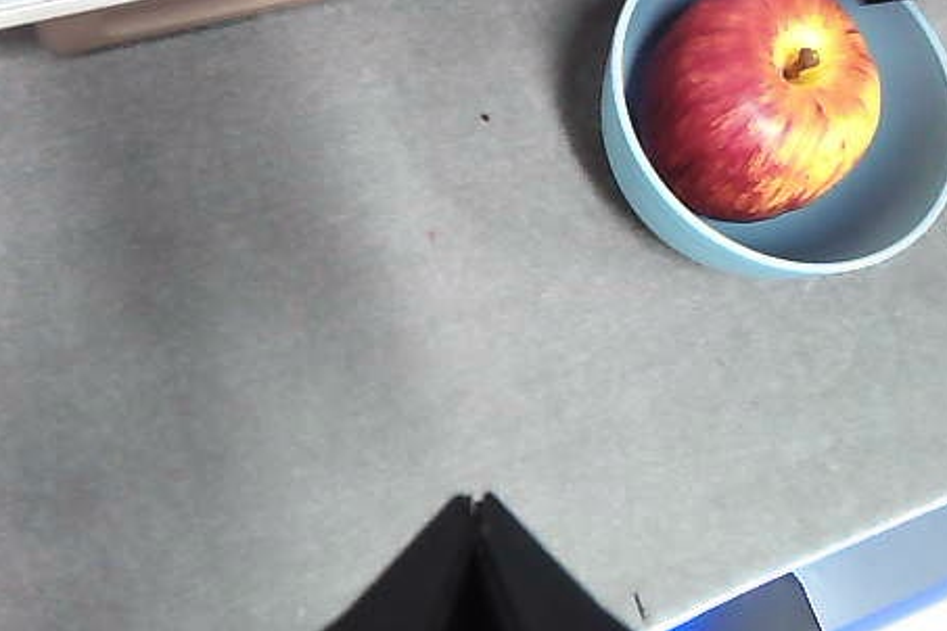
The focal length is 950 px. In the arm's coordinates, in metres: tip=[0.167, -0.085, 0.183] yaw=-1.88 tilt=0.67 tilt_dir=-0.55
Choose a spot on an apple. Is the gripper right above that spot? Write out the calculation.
Apple: pixel (761, 82)
Where the gripper would land: (372, 592)
Error right in the picture: about 0.109 m
Error up in the picture: about 0.148 m
Picture right, in the arm's axes = (cos(yaw), sin(yaw)) = (cos(-1.88), sin(-1.88)) = (-0.304, -0.953)
Picture up, in the arm's axes = (-sin(yaw), cos(yaw)) = (0.953, -0.304)
Move = error right * picture right + error up * picture up = 0.109 * (-0.304, -0.953) + 0.148 * (0.953, -0.304) = (0.108, -0.149) m
Target = tip + move = (0.167, -0.085) + (0.108, -0.149) = (0.275, -0.234) m
Length of the move = sqrt(0.108^2 + (-0.149)^2) = 0.184 m
Lined up (within 0.02 m)? 0.184 >= 0.02, so no
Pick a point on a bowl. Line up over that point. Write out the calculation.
Bowl: pixel (887, 201)
Where the gripper would land: (372, 592)
Error right in the picture: about 0.168 m
Error up in the picture: about 0.127 m
Picture right, in the arm's axes = (cos(yaw), sin(yaw)) = (cos(-1.88), sin(-1.88)) = (-0.304, -0.953)
Picture up, in the arm's axes = (-sin(yaw), cos(yaw)) = (0.953, -0.304)
Move = error right * picture right + error up * picture up = 0.168 * (-0.304, -0.953) + 0.127 * (0.953, -0.304) = (0.070, -0.199) m
Target = tip + move = (0.167, -0.085) + (0.070, -0.199) = (0.237, -0.284) m
Length of the move = sqrt(0.070^2 + (-0.199)^2) = 0.211 m
Already lined up (within 0.02 m)? 0.211 >= 0.02, so no
